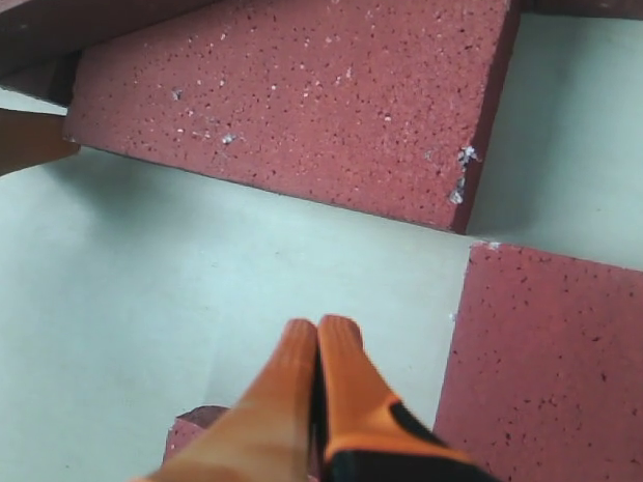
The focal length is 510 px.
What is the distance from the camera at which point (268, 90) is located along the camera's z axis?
0.838ft

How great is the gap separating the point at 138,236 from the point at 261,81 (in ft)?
0.480

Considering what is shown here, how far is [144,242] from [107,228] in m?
0.033

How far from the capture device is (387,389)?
88mm

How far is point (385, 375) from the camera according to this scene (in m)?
0.274

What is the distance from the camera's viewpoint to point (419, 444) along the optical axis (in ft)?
0.233

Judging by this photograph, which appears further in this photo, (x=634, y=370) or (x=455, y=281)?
(x=455, y=281)

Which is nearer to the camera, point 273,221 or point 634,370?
point 634,370

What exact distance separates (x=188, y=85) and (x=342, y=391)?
231mm

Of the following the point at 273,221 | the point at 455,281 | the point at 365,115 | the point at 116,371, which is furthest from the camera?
the point at 116,371

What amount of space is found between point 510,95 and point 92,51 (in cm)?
23.8

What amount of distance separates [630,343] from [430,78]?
13.3cm

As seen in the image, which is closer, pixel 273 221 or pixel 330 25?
pixel 330 25

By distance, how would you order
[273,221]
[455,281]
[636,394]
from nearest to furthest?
[636,394] < [455,281] < [273,221]

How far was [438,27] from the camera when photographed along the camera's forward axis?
0.227m

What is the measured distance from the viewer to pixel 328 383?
0.090m

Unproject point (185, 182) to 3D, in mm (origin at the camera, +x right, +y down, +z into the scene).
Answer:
(-88, -38, 329)

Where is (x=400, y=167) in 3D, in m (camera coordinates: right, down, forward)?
(0.036, -0.033, 0.228)

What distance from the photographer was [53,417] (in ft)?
1.178

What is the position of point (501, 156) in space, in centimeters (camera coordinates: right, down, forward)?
(9.1, -4.3, 25.8)

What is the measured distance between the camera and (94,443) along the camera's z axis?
1.130 feet

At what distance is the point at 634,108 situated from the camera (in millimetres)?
239

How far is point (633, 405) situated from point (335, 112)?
170 mm
